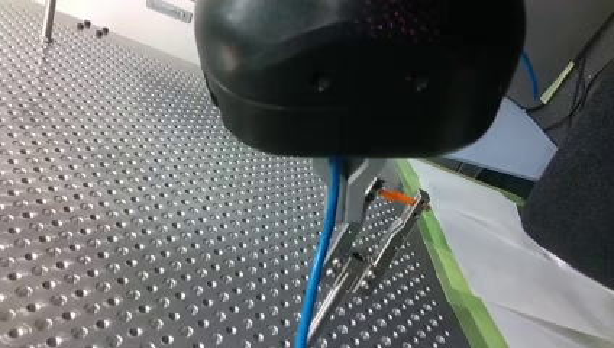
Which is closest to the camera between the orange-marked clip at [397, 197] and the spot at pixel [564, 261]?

orange-marked clip at [397, 197]

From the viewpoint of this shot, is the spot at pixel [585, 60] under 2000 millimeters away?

Yep

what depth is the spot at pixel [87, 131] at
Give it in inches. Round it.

18

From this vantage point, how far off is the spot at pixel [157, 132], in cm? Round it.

51

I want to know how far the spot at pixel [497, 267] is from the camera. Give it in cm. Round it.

59

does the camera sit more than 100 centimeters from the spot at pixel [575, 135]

Nope

